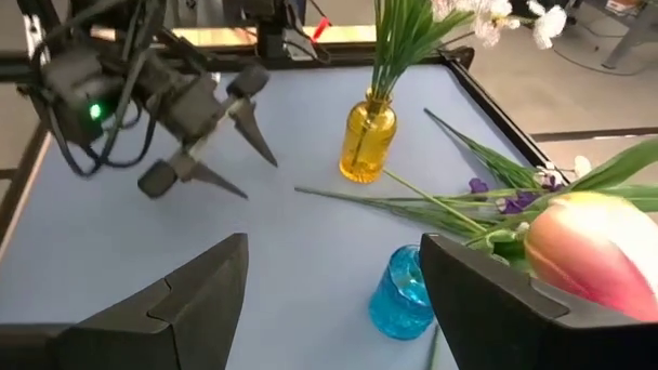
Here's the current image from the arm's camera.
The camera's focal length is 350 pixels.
(1) Sideways move to line up with the tulip bud at (587, 254), please.
A. 6.2 centimeters to the left B. 6.2 centimeters to the right
Solution: B
